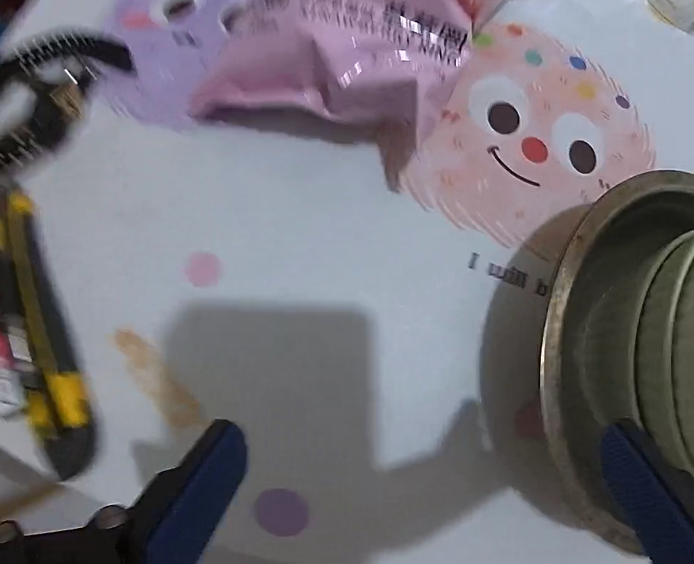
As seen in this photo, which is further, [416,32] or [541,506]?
[541,506]

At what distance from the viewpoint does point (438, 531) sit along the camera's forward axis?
179 millimetres

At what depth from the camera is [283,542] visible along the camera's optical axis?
0.17m

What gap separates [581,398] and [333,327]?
116 mm

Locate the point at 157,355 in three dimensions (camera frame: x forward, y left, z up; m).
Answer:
(0.186, 0.087, -0.032)

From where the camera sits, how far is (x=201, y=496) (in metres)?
0.08

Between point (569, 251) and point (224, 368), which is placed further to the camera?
point (224, 368)

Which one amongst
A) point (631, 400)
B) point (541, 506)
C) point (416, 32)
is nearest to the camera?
point (631, 400)

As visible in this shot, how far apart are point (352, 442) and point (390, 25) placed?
17.4 centimetres

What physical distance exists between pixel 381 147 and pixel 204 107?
9.0 cm

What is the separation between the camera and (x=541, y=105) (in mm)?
217

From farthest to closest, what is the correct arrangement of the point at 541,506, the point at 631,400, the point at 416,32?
the point at 541,506
the point at 416,32
the point at 631,400

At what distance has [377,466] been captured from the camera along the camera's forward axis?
0.601ft

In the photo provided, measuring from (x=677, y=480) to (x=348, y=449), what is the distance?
0.462 feet

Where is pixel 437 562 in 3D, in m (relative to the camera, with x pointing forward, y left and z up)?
(0.177, -0.038, -0.133)

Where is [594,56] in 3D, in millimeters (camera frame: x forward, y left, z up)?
(228, -153, 151)

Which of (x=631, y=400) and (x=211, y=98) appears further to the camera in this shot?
(x=211, y=98)

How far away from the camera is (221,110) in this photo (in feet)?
0.67

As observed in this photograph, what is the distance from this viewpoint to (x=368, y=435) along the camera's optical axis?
0.608 ft

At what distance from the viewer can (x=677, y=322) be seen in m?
0.12

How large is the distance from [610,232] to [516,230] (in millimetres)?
51

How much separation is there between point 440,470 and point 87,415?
16.5cm

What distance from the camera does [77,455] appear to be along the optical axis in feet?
0.55
